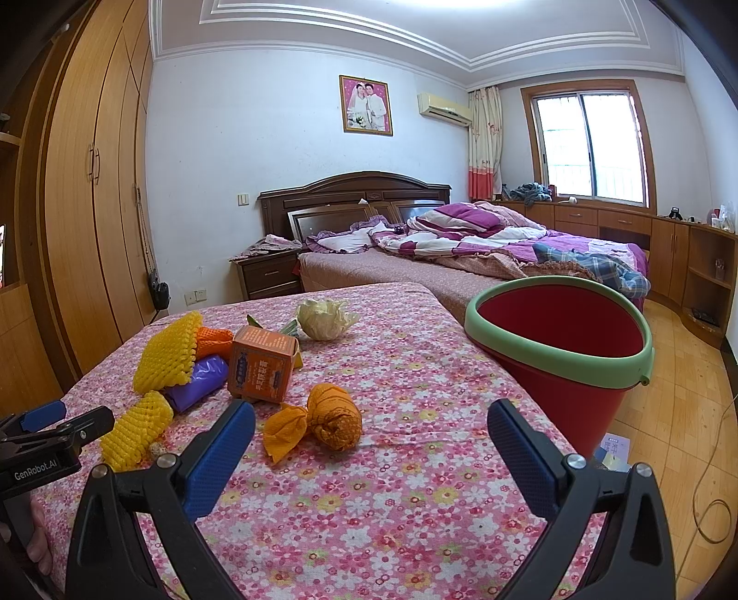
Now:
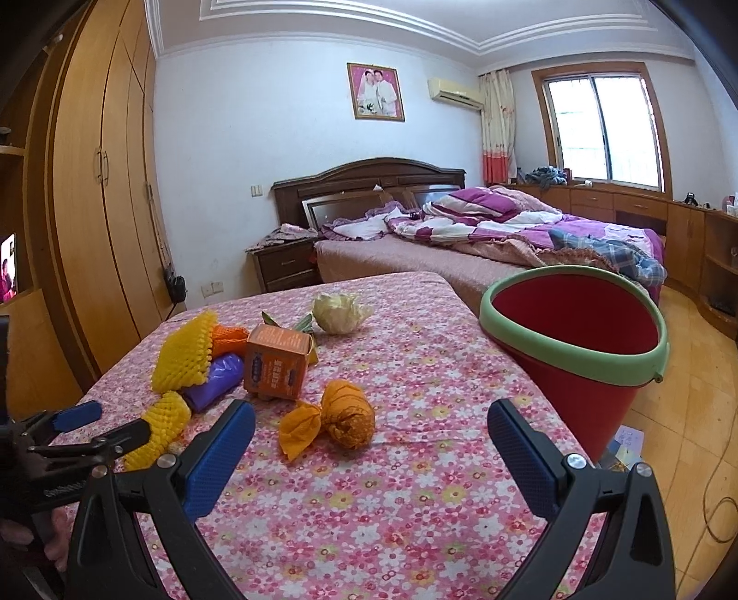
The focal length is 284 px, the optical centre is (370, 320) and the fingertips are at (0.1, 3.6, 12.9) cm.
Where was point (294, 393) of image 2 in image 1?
[279, 395]
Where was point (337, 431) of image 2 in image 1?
[324, 433]
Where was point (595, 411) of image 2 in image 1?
[582, 414]
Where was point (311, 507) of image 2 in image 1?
[297, 510]
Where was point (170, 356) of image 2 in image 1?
[154, 356]
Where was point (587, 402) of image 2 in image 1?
[574, 405]
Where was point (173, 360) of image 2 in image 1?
[156, 359]
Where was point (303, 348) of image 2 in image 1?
[289, 350]
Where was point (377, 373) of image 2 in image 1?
[362, 378]
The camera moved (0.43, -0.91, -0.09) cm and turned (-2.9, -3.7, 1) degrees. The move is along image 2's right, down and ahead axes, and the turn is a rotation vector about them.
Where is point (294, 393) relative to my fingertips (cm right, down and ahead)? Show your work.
Match in image 1: (279, 395)
Lens distortion: too large to triangulate
Depth by eye ≈ 21.7 cm
Right of the camera ≈ -6.0 cm
Down from the camera ≈ 5.8 cm
From the fingertips = (right, down, depth) - fingertips = (-6.0, 5.8, 21.7) - (0.1, 3.6, 12.9) = (-6.1, 2.2, 8.8) cm
Would closing now pinch that exact spot? no
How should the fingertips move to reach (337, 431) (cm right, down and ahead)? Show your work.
Match in image 1: (324, 433)
Lens distortion: small
Without the rotation = (324, 433) rotated by (2.9, 3.7, -1) degrees = (345, 416)
Parallax in y = 416 - 431 = -15 px
Pixels from centre = 416 - 320 = 96 px
Depth = (focal length × move down - pixels from centre × move ahead) / parallax = (284 × (-0.91) - 96 × (-0.09)) / (-15) = (-258.44 - (-8.64)) / (-15) = -249.8 / (-15) = 16.7 cm
Right of the camera ≈ -2.0 cm
Down from the camera ≈ 6.9 cm
From the fingertips = (right, down, depth) - fingertips = (-2.0, 6.9, 16.7) - (0.1, 3.6, 12.9) = (-2.1, 3.3, 3.8) cm
Would closing now pinch that exact spot? no
